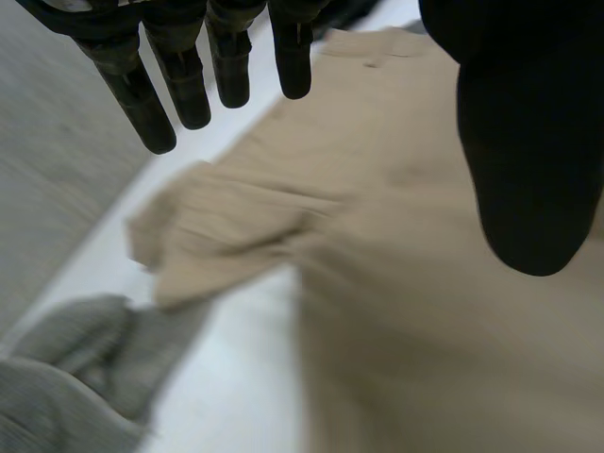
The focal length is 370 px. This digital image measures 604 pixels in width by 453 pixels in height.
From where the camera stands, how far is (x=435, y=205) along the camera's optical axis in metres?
0.27

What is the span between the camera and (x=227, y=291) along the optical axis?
345 mm

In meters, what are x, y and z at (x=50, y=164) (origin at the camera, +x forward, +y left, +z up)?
(0.636, 0.437, 0.113)

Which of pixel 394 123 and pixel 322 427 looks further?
pixel 394 123

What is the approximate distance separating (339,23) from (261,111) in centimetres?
19.2

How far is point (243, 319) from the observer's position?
1.022 ft

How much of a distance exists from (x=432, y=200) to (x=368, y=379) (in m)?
0.14

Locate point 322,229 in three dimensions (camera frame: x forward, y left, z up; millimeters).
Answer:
(317, -16, 0)

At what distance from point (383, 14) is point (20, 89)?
1.929 ft

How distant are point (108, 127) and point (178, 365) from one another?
55.5 centimetres

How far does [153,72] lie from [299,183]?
55.1 centimetres

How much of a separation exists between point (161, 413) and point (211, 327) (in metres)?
0.08

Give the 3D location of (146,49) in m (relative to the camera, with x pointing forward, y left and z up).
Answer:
(0.733, 0.312, 0.360)

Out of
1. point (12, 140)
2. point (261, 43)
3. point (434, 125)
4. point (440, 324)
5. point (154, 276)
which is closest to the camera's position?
point (440, 324)

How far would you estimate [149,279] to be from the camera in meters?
0.44

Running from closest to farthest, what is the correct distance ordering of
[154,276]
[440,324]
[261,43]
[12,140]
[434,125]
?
[440,324]
[434,125]
[154,276]
[12,140]
[261,43]

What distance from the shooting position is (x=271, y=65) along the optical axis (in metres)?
0.69

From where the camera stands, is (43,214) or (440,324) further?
(43,214)

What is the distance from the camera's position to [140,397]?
306 millimetres

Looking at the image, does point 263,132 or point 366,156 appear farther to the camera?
point 263,132

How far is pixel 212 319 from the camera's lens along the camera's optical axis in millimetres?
333

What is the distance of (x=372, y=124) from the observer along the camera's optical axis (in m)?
0.38

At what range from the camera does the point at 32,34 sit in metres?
0.61
